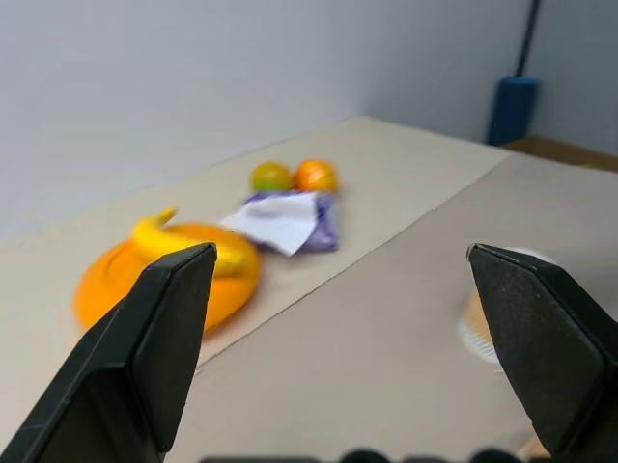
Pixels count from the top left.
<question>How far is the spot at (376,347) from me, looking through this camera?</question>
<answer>13.5 in</answer>
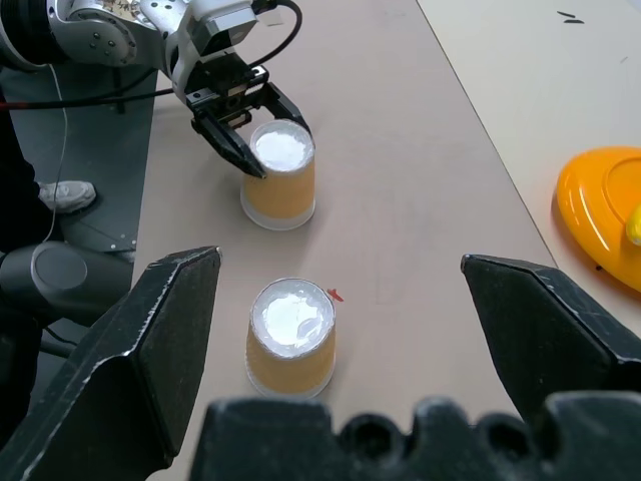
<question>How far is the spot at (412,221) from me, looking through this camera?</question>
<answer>15.5 in</answer>
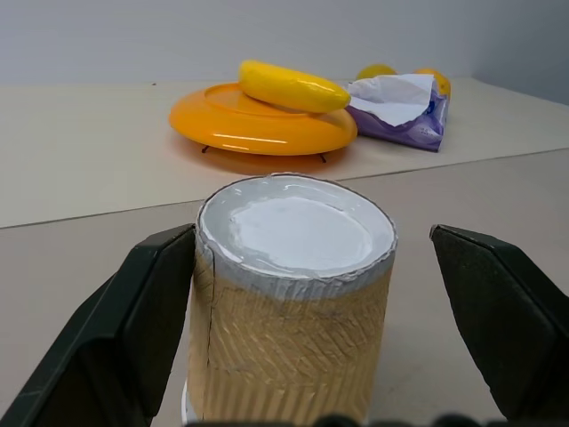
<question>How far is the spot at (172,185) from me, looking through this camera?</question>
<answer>10.6 in</answer>
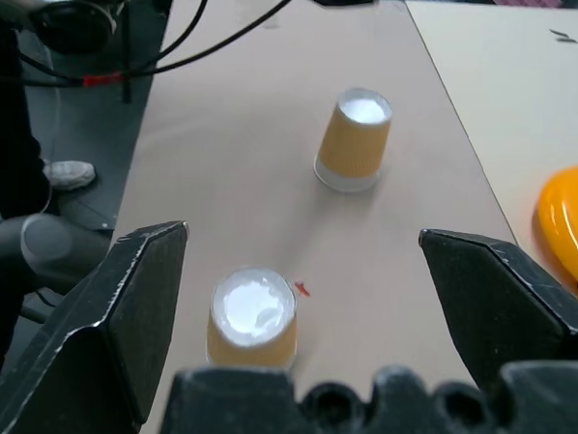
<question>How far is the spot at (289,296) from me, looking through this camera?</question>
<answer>9.5 in</answer>
